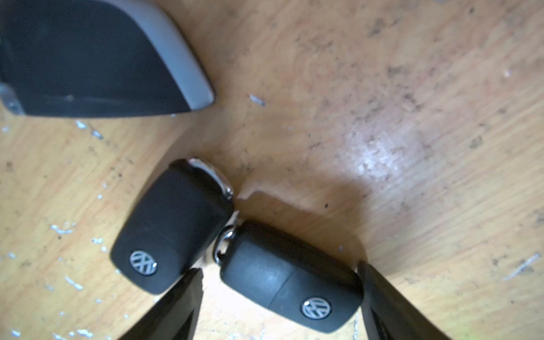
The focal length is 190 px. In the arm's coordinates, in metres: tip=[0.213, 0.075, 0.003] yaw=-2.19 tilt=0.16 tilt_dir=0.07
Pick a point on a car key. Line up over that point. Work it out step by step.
Car key: pixel (289, 279)
Where the gripper would land: (276, 276)
Offset right in the picture ≈ 0.007 m
Offset up in the picture ≈ 0.013 m
Picture right, in the arm's axes = (cos(yaw), sin(yaw)) = (cos(-2.19), sin(-2.19)) = (-0.580, -0.814)
Picture up, in the arm's axes = (-sin(yaw), cos(yaw)) = (0.814, -0.580)
Move = offset right · picture right + offset up · picture up = 0.007 · (-0.580, -0.814) + 0.013 · (0.814, -0.580) = (0.007, -0.013) m
New position = tip + move = (0.213, 0.075) + (0.007, -0.013) = (0.220, 0.062) m
Distance to move = √(0.007² + (-0.013)²) = 0.015 m
Lined up already (within 0.02 m)? 0.015 < 0.02, so yes
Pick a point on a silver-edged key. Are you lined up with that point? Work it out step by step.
Silver-edged key: pixel (97, 59)
Where the gripper would land: (276, 276)
Offset right in the picture ≈ -0.054 m
Offset up in the picture ≈ 0.089 m
Picture right, in the arm's axes = (cos(yaw), sin(yaw)) = (cos(-2.19), sin(-2.19)) = (-0.580, -0.814)
Picture up, in the arm's axes = (-sin(yaw), cos(yaw)) = (0.814, -0.580)
Move = offset right · picture right + offset up · picture up = -0.054 · (-0.580, -0.814) + 0.089 · (0.814, -0.580) = (0.104, -0.008) m
New position = tip + move = (0.213, 0.075) + (0.104, -0.008) = (0.317, 0.067) m
Distance to move = √(0.104² + (-0.008)²) = 0.104 m
Lined up (within 0.02 m)? 0.104 ≥ 0.02, so no
